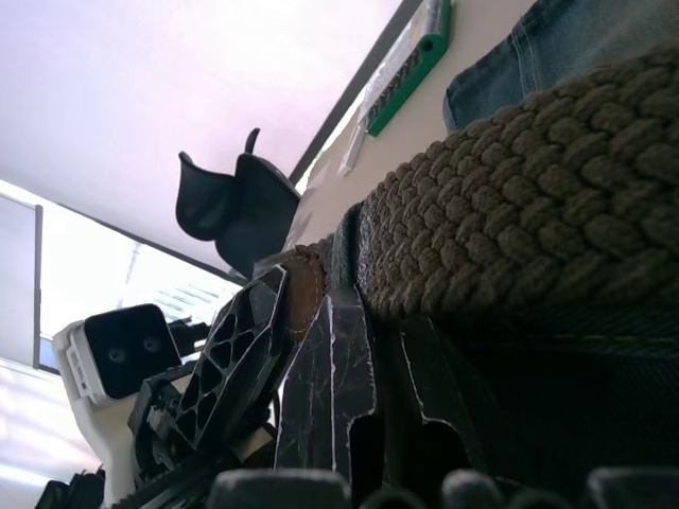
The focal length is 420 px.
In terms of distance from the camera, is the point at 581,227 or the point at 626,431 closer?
the point at 581,227

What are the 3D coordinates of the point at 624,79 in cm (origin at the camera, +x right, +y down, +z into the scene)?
(4.9, -3.0, 7.1)

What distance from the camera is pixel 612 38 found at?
0.188 meters

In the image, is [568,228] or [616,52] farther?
[616,52]

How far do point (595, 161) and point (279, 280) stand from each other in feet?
0.282

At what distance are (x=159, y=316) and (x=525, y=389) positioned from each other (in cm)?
16.7

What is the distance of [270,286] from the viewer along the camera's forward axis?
12.6 cm

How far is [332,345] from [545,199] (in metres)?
0.043

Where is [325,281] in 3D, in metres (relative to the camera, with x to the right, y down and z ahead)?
(-0.004, 0.008, 0.121)

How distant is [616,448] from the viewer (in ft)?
0.321

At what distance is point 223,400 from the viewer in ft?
0.431

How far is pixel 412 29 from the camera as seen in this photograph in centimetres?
51.6

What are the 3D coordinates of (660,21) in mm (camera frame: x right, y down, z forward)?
(127, -92, 164)

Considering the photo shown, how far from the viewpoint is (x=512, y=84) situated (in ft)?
0.854

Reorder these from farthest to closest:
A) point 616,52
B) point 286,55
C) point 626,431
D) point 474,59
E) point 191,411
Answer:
point 286,55 → point 474,59 → point 616,52 → point 191,411 → point 626,431

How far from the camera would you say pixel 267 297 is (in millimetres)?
126

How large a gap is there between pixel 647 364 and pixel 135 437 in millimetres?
170

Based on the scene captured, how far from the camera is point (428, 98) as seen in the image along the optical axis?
1.336 ft

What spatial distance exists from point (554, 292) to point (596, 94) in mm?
36

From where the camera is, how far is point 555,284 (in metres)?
0.066

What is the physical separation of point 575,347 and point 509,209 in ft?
0.152

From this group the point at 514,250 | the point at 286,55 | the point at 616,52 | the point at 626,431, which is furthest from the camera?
the point at 286,55

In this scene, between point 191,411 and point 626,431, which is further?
point 191,411
